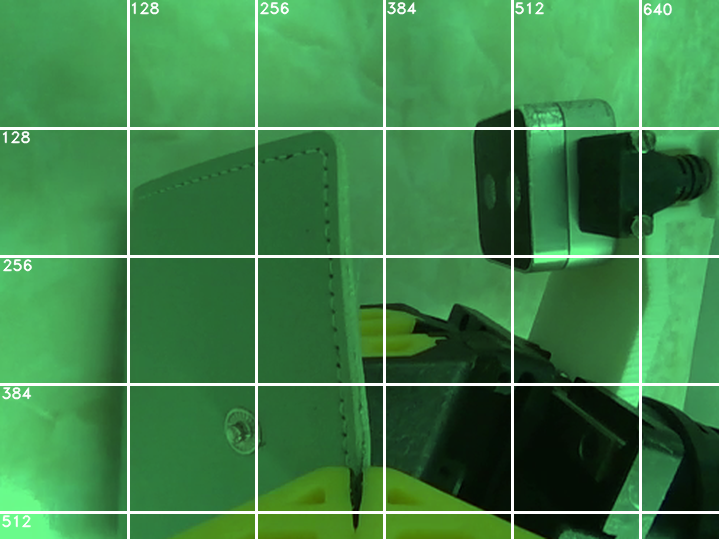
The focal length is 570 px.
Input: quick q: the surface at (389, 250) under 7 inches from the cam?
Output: nope
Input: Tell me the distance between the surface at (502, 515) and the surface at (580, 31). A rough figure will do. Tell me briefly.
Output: 11 inches or so.
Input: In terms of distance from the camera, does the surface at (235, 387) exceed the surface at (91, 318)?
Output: nope
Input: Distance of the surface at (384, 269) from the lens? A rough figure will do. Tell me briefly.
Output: Maybe 9 inches.
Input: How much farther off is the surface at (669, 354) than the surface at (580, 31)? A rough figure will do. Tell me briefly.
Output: Close to 9 inches.
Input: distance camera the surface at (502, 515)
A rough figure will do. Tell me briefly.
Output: Around 5 inches.
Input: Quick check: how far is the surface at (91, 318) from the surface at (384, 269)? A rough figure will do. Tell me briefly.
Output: I'd say 4 inches.
